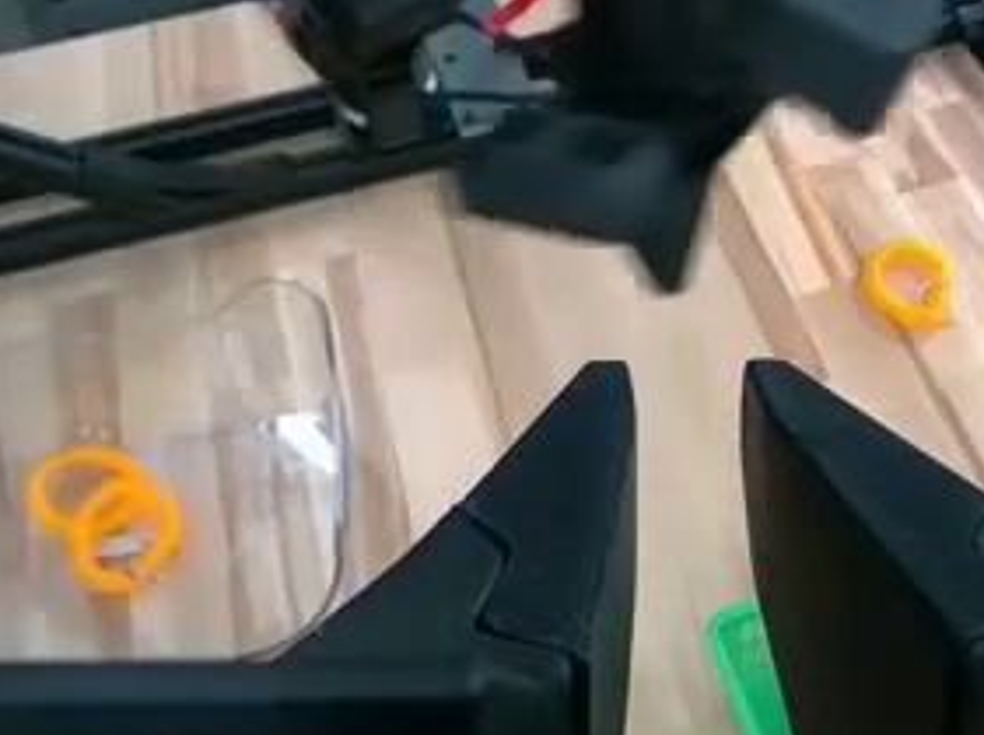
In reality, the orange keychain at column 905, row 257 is 4.7 cm wide.
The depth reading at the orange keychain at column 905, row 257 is 62.1 cm.
